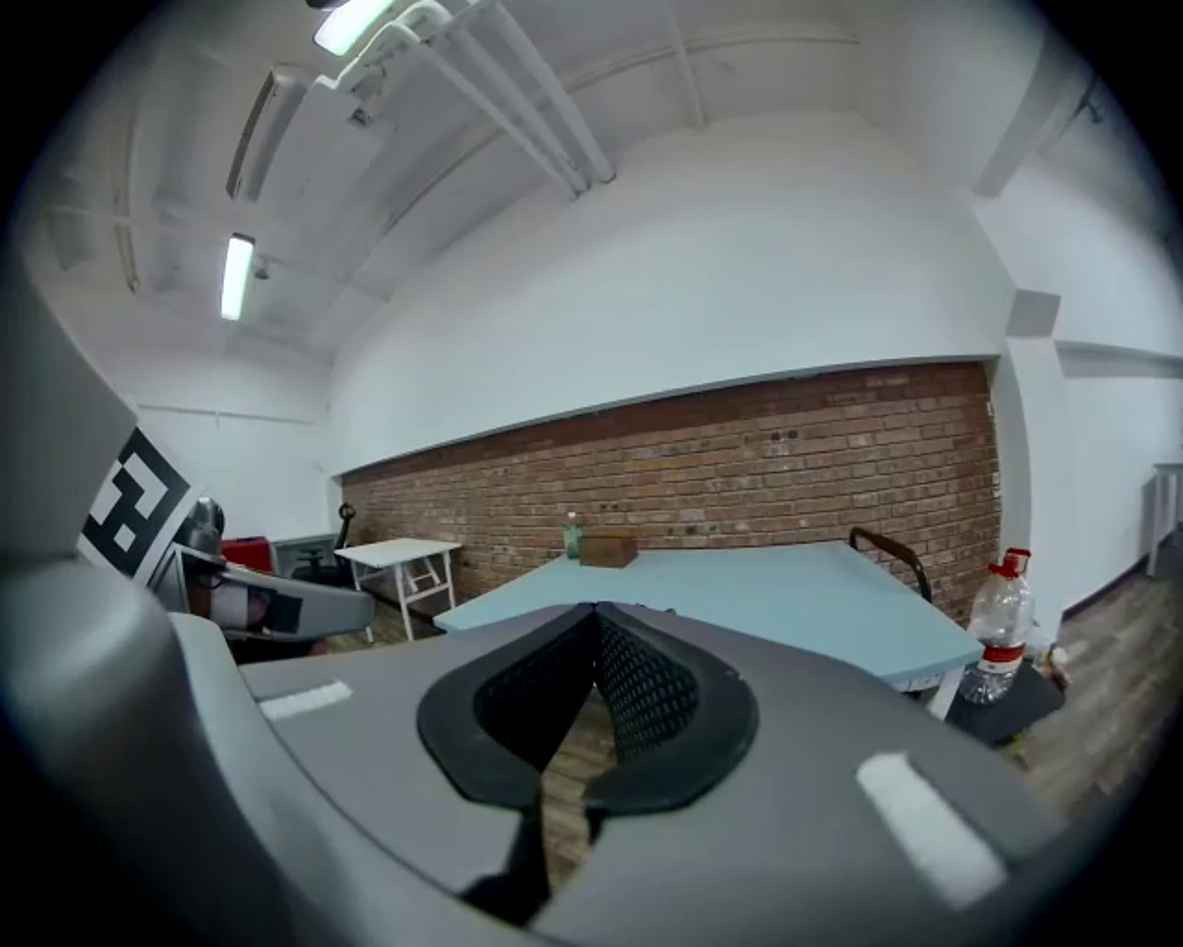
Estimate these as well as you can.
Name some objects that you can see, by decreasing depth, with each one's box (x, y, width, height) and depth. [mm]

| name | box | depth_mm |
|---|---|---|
| white folding table | [336, 538, 126, 102] | 1415 |
| green plastic bottle | [562, 510, 20, 50] | 1188 |
| brown box | [579, 536, 59, 32] | 1027 |

